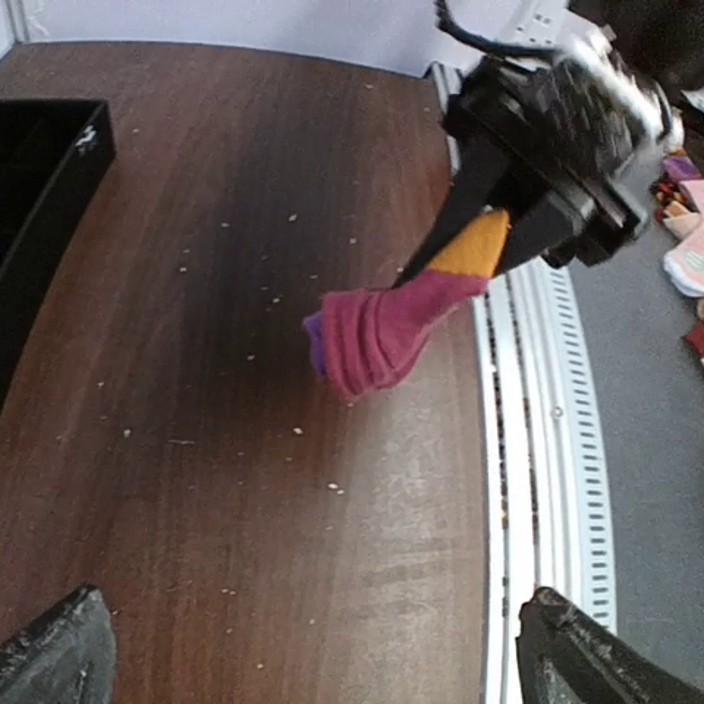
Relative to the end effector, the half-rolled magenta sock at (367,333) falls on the right.
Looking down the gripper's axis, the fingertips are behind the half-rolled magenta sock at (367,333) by 14 centimeters.
